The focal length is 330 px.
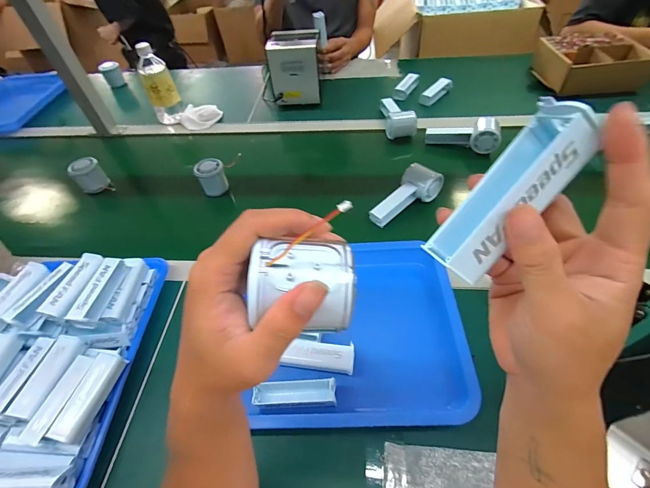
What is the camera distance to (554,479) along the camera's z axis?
213 millimetres

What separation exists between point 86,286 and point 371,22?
1265 millimetres

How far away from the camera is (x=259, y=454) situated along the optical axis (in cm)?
37.6

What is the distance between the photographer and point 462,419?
14.63 inches

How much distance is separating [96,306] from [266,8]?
91.6 centimetres

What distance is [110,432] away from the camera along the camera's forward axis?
407mm

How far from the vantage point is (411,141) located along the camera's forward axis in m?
0.778

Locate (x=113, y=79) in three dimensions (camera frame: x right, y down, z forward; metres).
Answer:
(-0.673, -0.524, 1.055)

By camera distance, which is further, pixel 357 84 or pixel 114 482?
pixel 357 84

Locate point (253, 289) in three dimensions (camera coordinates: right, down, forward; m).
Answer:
(-0.038, 0.024, 0.175)

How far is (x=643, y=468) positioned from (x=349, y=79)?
3.309 ft

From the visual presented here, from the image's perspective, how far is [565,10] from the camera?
3.283 ft

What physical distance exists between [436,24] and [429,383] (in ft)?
3.442

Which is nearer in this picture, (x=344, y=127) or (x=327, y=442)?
(x=327, y=442)

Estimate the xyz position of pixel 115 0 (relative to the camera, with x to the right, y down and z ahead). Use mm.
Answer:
(-867, -1007, 1375)

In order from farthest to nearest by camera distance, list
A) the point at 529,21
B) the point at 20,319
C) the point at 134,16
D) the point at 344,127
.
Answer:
the point at 134,16 > the point at 529,21 > the point at 344,127 > the point at 20,319

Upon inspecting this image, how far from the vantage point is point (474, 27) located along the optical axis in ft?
3.299

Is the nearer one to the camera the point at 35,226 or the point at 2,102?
the point at 35,226

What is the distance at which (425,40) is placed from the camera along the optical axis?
102.2cm

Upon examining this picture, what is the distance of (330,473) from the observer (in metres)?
0.378

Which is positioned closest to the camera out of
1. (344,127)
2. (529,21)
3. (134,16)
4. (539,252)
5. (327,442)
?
(539,252)

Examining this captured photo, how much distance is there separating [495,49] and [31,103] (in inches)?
56.38

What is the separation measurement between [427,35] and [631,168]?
1063 millimetres
